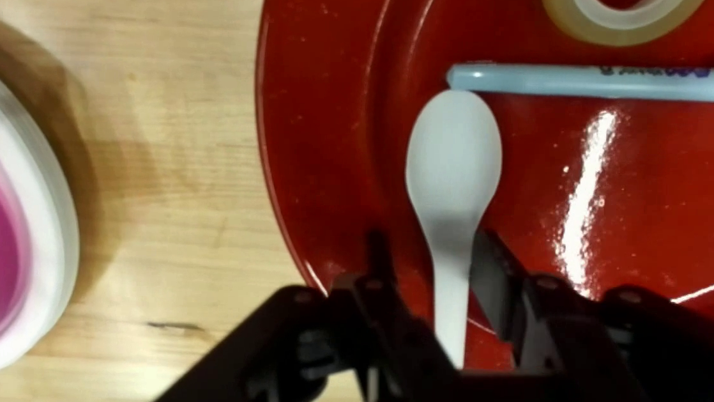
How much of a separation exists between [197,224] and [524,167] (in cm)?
12.9

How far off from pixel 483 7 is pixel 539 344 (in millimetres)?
104

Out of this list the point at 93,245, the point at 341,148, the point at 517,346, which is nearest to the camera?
the point at 517,346

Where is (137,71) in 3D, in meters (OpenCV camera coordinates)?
(-0.079, -0.047, 0.169)

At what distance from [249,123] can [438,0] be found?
7.8 centimetres

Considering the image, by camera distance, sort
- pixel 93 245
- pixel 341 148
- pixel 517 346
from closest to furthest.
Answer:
pixel 517 346
pixel 341 148
pixel 93 245

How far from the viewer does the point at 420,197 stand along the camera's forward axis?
162 mm

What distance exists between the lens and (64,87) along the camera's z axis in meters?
0.173

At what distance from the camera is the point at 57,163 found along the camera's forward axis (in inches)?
6.63

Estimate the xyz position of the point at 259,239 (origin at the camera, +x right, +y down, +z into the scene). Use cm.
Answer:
(-4.0, 1.6, 19.1)

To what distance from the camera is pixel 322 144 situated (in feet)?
0.513

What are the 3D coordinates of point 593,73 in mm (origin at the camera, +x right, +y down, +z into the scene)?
(75, -41, 151)

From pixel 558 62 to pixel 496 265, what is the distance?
7.0cm

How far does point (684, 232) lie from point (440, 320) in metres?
0.096

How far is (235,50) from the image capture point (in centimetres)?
16.5

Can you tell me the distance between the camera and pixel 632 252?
17.9cm

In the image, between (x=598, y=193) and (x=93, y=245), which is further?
(x=93, y=245)

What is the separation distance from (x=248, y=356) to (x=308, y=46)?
0.306 feet

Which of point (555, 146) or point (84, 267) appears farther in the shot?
point (84, 267)

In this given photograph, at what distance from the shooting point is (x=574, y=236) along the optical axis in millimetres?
178

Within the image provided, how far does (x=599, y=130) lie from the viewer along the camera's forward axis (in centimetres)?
16.4

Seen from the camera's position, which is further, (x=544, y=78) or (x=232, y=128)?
(x=232, y=128)

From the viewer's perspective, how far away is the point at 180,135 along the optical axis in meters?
0.177
